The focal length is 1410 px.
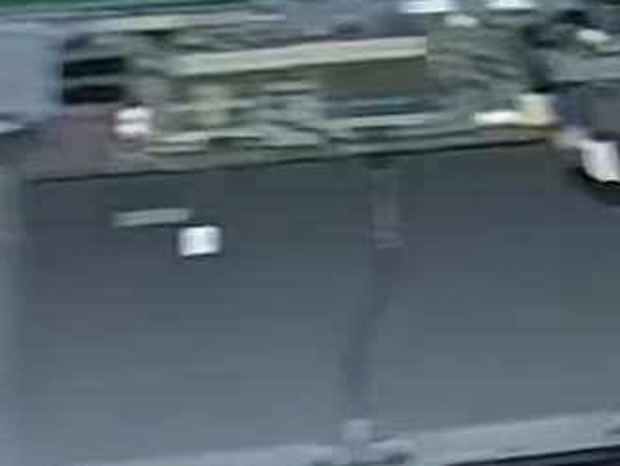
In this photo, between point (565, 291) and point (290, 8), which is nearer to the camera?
point (565, 291)

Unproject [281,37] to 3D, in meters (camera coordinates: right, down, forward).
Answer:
(-0.008, -0.060, 0.441)

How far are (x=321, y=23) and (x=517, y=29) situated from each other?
0.061 meters

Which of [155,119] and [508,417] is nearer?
[508,417]

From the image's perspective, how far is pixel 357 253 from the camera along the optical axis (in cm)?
39.9

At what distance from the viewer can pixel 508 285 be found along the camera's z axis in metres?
0.393

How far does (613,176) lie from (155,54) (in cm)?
14.2

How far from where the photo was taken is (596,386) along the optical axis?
1.221 feet

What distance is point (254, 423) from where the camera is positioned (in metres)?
0.371

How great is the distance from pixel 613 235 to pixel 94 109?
157 millimetres

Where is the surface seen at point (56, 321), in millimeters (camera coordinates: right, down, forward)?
(-67, 24, 391)

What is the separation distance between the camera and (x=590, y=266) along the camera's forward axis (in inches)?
15.51

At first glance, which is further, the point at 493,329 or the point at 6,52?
the point at 6,52

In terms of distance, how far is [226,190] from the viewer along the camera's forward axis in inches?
16.25

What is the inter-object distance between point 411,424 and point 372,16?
0.462ft

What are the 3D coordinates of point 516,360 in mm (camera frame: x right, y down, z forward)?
(56, 34, 379)

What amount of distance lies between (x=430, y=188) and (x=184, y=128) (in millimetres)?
74

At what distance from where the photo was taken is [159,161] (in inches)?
16.46

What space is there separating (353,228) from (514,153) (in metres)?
0.055

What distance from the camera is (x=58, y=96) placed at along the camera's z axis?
16.99 inches

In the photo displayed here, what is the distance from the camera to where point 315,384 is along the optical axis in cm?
37.6
